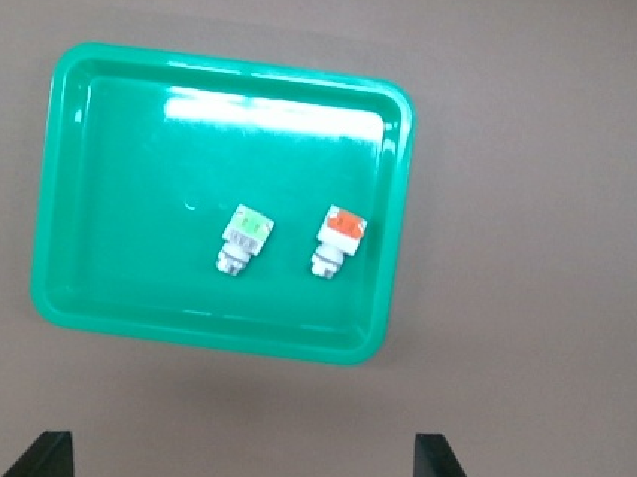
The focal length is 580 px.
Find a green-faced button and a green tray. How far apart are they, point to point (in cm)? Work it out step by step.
Green-faced button: pixel (243, 237), depth ≈ 52.8 cm
Green tray: pixel (129, 194), depth ≈ 55.6 cm
Offset in the image plane ≈ 12.0 cm
Depth offset = 55.6 - 52.8 = 2.8 cm
Straight-line distance = √(offset in the image plane² + depth offset²) = √(12.0² + 2.8²) = 12.3 cm
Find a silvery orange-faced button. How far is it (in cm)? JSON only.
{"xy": [337, 237], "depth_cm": 52.6}
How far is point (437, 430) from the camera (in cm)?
56.6
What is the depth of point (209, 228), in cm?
55.7
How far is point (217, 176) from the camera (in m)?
0.554
